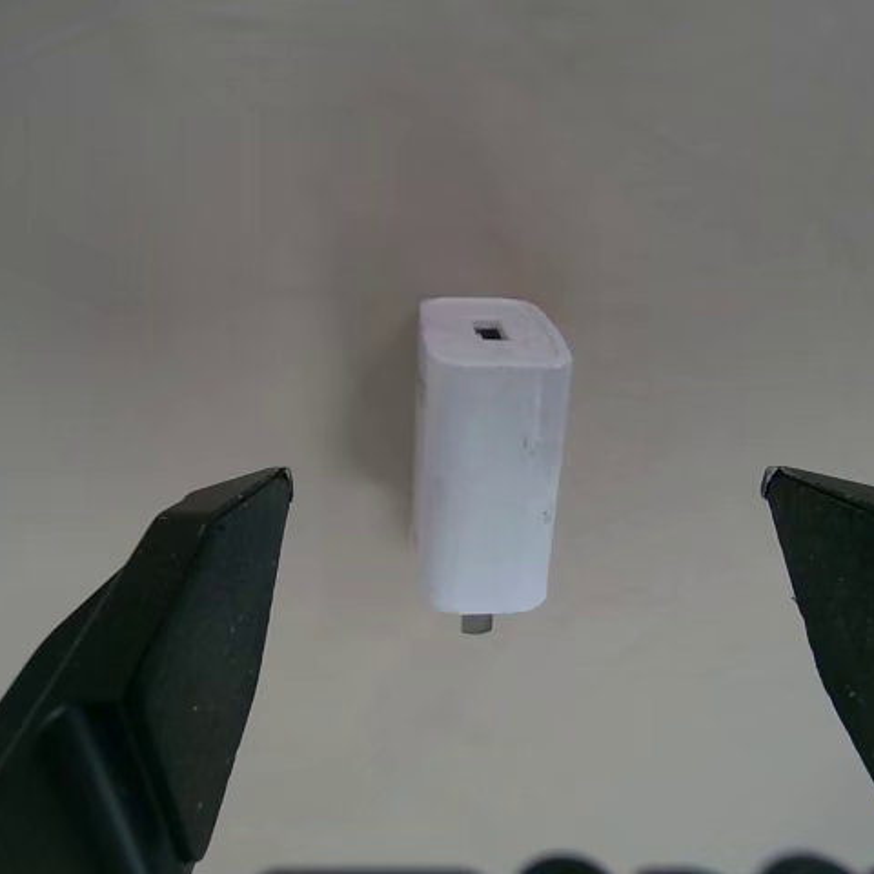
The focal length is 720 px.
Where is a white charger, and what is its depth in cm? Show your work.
Location: (490, 452)
Edge pixels: (416, 462), (561, 466)
Size in pixels = sqrt((561 - 416)^2 + (466 - 462)^2) = 145 px
Physical size ≈ 2.6 cm
Depth = focal length * physical size / size in pixels = 720 * 2.6 / 145 = 12.9 cm
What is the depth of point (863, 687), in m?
0.079
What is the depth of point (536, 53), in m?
0.125
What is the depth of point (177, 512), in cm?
7.8
